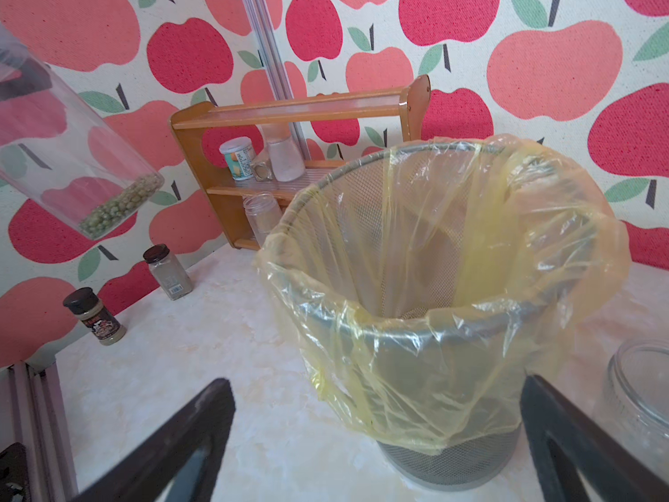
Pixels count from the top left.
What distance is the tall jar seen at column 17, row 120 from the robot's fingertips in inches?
9.7 inches

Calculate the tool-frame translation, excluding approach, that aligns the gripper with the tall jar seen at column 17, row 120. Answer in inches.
8.2 inches left, then 2.4 inches up

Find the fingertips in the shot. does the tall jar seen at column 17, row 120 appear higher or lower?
higher

